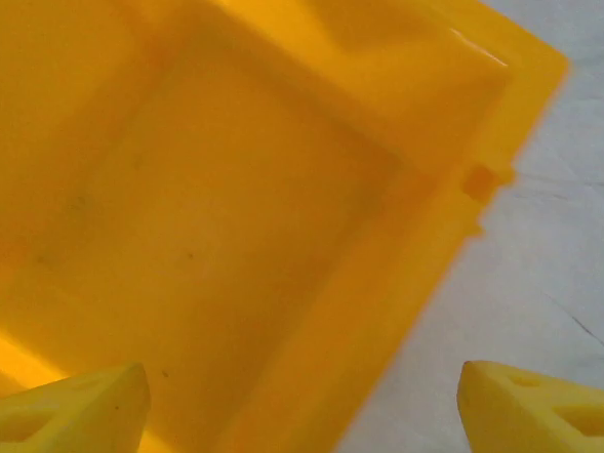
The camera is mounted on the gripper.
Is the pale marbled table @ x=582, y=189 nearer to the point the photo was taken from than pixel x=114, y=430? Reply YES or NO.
NO
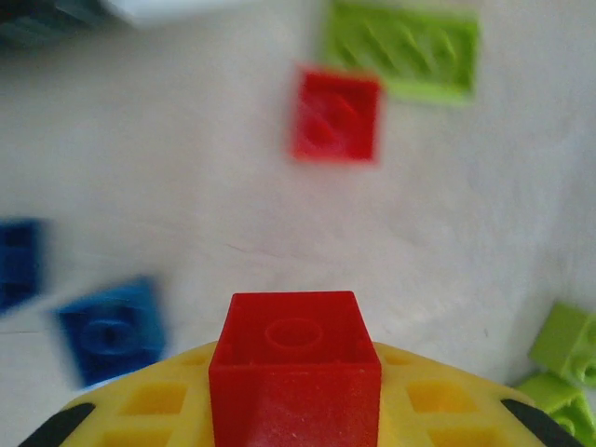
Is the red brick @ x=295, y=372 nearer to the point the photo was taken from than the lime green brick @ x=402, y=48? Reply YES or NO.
YES
